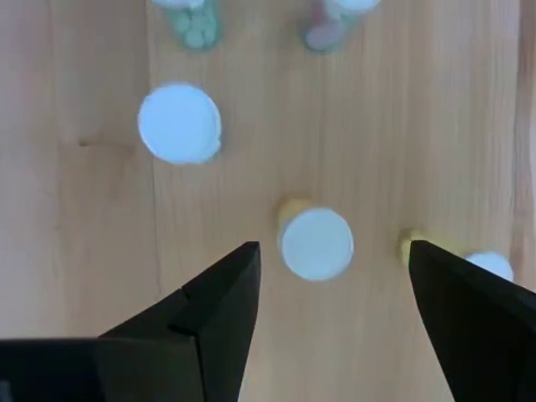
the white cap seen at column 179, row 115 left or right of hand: Left.
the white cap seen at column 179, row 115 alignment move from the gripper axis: 5.3 cm to the left, 3.9 cm up.
